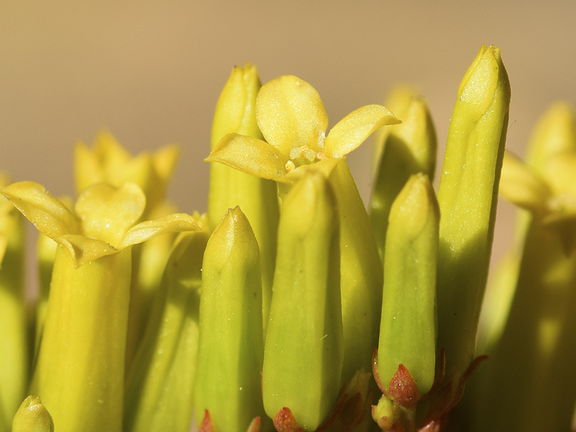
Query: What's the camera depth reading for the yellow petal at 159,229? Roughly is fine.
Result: 46 millimeters
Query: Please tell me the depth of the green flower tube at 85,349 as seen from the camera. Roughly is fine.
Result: 49 millimeters
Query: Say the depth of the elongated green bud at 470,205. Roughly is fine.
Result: 46 millimeters
